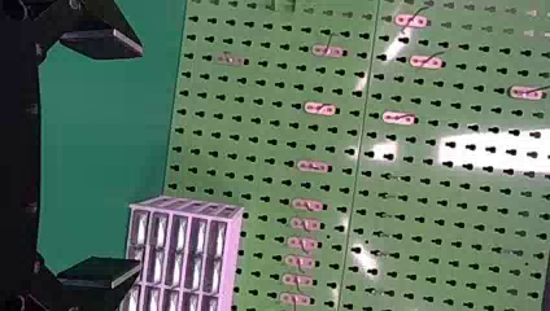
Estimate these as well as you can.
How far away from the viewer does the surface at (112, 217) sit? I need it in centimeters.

53.7 cm

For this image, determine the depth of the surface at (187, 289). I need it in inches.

23.0 in

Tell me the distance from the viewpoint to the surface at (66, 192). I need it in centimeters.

41.7 cm

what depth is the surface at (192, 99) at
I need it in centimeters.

73.8 cm

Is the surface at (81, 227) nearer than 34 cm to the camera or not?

Nope

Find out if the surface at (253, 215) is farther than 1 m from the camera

Nope

